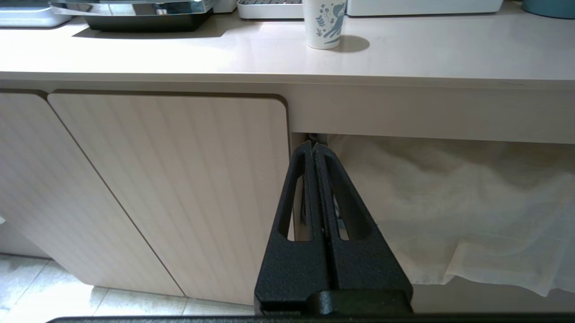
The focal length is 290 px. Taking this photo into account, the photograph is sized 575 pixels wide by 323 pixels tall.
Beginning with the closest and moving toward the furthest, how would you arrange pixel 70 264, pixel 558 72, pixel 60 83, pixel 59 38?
1. pixel 558 72
2. pixel 60 83
3. pixel 59 38
4. pixel 70 264

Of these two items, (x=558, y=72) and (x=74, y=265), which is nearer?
(x=558, y=72)

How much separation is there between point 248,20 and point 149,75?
248mm

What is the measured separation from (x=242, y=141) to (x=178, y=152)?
0.130 m

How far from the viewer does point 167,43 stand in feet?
1.681

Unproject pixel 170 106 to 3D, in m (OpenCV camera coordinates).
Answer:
(-0.187, -0.090, 0.459)

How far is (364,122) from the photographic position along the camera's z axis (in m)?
0.447

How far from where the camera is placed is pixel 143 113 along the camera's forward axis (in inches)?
18.72

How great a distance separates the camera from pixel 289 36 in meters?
0.505

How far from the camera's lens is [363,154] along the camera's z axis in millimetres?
711

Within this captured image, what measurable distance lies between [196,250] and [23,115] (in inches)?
18.33

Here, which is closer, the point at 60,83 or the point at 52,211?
the point at 60,83

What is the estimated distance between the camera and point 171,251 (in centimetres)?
79.9

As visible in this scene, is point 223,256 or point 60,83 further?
point 223,256

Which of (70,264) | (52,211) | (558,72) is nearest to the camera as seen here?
(558,72)

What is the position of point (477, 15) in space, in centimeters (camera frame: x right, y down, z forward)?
(35.3, -27.7, 54.3)

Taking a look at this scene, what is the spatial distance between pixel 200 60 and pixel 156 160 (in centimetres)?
21.6

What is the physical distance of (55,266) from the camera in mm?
1195

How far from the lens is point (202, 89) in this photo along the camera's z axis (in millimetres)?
438

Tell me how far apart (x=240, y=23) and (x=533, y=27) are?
1.689 ft

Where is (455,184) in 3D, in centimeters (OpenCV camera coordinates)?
(37.7, 4.8, 65.6)

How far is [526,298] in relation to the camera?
2.450ft

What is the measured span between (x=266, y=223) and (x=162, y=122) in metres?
0.302
